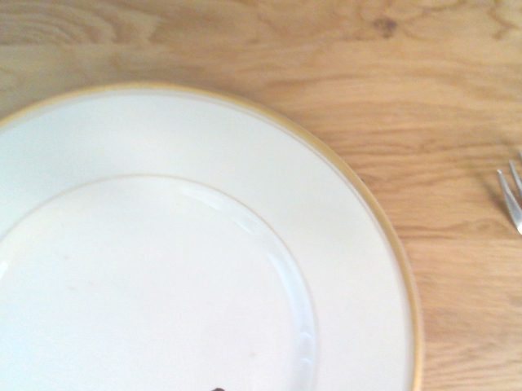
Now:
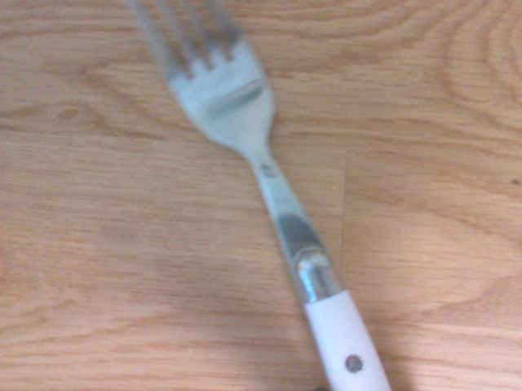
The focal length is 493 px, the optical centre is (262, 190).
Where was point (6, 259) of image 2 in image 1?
[450, 320]
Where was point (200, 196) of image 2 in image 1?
out of view
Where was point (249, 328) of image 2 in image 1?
out of view
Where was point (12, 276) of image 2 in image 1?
[456, 331]
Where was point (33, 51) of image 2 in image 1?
[458, 188]
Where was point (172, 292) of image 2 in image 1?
out of view
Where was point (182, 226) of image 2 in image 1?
out of view
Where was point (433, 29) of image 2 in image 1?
out of view
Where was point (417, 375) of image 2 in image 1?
out of view
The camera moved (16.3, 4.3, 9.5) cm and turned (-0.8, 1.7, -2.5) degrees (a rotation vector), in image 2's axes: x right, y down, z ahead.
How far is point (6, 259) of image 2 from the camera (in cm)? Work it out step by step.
Match in image 1: (450, 320)
Lens distortion: small
With the camera's turn undone = (450, 320) rotated by (0.8, -1.7, 2.5) degrees = (427, 319)
Disparity in x = 427 - 6 = 421 px
Pixels from centre = 427 - 262 = 165 px
Depth = (focal length * move right - pixels from centre * move ahead) / disparity = (493 * 16.3 - 165 * 9.5) / 421 = (8035.9 - 1567.5) / 421 = 6468.4 / 421 = 15.4 cm
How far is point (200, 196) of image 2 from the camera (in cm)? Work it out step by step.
Match in image 1: out of view, so can't triangulate
Depth by eye ≈ 15.6 cm
